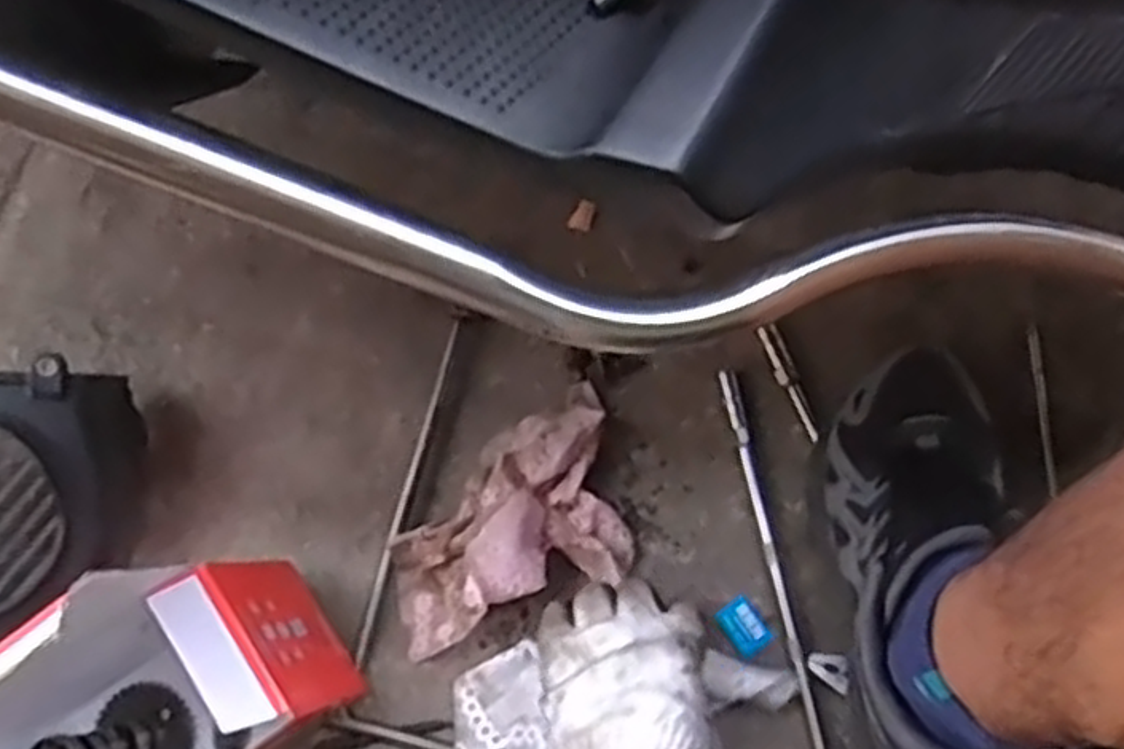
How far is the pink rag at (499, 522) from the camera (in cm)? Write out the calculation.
Edge pixels: (401, 617), (628, 527)
Physical size ≈ 14.7 cm
Apparent size = √((628 − 401)² + (617 − 527)²) = 244 px
Focal length ≈ 1040 px
Depth = focal length × physical size / apparent size = 1040 × 14.7 / 244 = 62.7 cm
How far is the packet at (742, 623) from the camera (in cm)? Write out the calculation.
Edge pixels: (726, 602), (761, 652)
Physical size ≈ 3.7 cm
Apparent size = √((761 − 726)² + (652 − 602)²) = 61 px
Depth = focal length × physical size / apparent size = 1040 × 3.7 / 61 = 63.1 cm
